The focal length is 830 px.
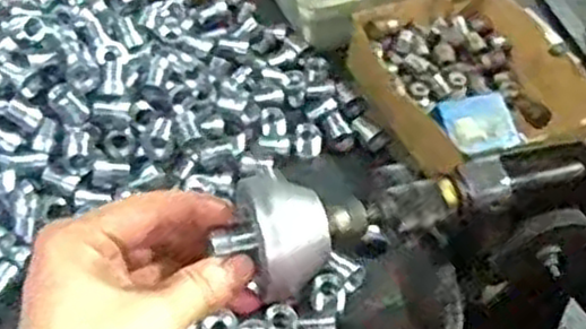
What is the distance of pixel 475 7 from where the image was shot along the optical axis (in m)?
0.686

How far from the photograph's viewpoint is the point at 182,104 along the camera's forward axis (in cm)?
57.6

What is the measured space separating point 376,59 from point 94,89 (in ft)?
0.699

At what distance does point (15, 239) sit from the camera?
510 mm

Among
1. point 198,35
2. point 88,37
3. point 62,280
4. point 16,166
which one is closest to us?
point 62,280

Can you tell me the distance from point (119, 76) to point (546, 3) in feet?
1.369

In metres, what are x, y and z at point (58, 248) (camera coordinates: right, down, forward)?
(-0.090, 0.032, 0.318)

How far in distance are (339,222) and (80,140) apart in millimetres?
227

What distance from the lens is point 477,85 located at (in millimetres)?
657

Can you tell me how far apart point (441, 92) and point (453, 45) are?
44 millimetres

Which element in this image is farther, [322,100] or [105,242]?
[322,100]

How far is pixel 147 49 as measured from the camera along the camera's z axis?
585 mm

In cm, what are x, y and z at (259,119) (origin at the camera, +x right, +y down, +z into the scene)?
(-2.4, -3.3, 60.0)

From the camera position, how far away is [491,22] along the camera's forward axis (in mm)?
684

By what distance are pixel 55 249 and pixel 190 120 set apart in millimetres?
247

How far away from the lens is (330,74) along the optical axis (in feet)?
2.143

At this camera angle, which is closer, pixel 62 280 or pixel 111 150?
pixel 62 280

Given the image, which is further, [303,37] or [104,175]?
[303,37]

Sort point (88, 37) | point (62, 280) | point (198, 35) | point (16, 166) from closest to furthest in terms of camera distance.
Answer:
1. point (62, 280)
2. point (16, 166)
3. point (88, 37)
4. point (198, 35)

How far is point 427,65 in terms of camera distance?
653mm

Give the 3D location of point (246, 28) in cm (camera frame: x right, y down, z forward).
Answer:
(-3.7, -10.8, 66.0)

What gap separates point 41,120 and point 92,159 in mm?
45

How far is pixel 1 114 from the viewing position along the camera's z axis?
1.717 ft
